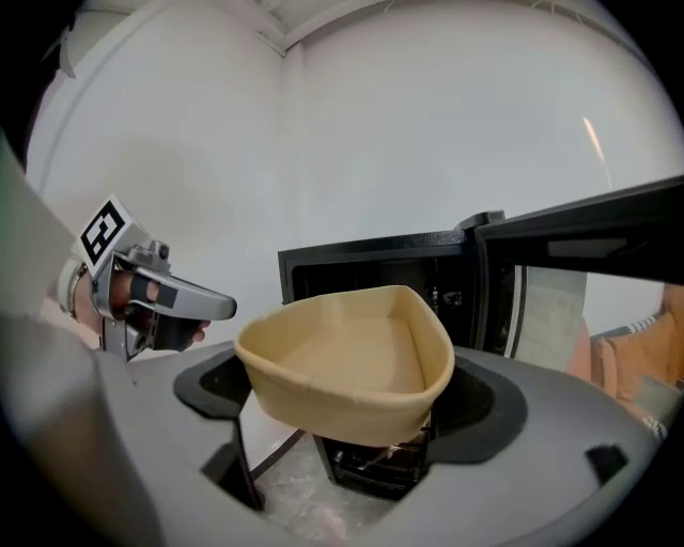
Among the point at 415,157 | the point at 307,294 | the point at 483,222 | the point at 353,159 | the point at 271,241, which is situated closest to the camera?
the point at 483,222

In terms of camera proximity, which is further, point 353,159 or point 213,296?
point 353,159

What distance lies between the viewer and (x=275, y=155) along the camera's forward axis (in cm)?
70.0

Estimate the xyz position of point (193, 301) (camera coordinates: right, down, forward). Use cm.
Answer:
(-13.3, 2.9, 11.4)

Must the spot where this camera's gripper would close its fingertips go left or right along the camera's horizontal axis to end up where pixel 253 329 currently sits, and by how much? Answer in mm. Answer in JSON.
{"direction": "left", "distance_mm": 52}

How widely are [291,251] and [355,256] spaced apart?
140 millimetres

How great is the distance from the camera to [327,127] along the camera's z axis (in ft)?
2.036

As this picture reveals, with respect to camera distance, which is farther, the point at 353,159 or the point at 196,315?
the point at 353,159

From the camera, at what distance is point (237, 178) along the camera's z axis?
0.542 metres

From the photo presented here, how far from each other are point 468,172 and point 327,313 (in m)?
0.631

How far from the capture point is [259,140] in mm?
609

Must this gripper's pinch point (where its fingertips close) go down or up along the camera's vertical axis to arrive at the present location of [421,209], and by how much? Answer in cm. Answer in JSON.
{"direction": "up", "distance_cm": 26.3}

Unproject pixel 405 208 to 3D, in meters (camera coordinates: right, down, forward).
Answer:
(0.229, -0.220, 0.537)

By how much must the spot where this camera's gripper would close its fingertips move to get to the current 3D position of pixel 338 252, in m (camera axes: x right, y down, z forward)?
(0.001, -0.082, 0.167)

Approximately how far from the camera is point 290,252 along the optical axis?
12.63 inches

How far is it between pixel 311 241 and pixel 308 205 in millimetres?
169

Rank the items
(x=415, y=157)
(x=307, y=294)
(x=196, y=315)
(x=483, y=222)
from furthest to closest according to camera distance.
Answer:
(x=415, y=157) > (x=307, y=294) > (x=483, y=222) > (x=196, y=315)

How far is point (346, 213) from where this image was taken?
64.0 centimetres

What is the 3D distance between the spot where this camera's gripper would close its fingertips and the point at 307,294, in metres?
0.253

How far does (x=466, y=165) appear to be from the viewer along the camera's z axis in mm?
411

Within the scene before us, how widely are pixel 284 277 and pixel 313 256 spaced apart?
0.286 ft

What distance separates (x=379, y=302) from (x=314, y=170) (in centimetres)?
72.1

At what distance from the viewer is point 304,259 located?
0.306 metres

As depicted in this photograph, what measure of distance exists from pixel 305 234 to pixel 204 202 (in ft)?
1.407

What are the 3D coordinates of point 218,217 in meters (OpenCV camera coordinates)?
(-0.448, -0.191, 0.487)

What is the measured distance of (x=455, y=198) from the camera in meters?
0.452

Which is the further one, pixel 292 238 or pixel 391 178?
pixel 292 238
